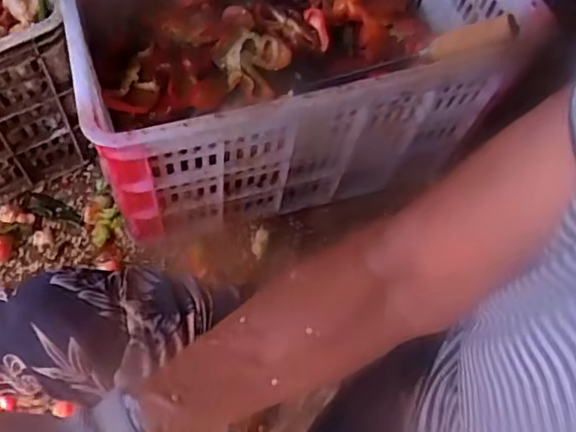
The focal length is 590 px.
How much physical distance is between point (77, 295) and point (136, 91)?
37.6cm

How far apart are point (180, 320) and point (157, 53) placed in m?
0.439

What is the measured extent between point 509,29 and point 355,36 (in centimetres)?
28.5

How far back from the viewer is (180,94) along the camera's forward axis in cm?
74.4

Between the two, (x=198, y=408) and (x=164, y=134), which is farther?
(x=164, y=134)

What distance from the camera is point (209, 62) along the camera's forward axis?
30.06 inches

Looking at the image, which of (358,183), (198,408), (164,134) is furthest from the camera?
(358,183)

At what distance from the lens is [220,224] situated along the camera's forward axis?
0.832 m

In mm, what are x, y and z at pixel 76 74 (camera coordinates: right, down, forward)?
(-221, -148, 587)

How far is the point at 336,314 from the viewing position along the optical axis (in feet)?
1.191

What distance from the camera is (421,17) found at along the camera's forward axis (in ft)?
2.883

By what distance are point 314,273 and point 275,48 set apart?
458mm

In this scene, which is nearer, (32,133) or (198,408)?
(198,408)

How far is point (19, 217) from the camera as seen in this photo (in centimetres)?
80.6

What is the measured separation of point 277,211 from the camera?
847 mm

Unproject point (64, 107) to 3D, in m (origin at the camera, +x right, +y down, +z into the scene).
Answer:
(-0.292, -0.142, 0.733)

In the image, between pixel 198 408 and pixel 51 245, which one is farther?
pixel 51 245

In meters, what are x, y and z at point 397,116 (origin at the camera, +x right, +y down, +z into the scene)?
(0.127, -0.118, 0.705)

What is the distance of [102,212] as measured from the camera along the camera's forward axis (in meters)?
0.825

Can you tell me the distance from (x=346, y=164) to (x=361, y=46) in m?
0.198

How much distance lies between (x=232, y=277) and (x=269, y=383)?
510 mm

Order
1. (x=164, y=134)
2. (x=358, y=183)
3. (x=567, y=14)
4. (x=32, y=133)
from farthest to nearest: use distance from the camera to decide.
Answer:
(x=567, y=14) → (x=358, y=183) → (x=32, y=133) → (x=164, y=134)

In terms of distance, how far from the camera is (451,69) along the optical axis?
63.6cm
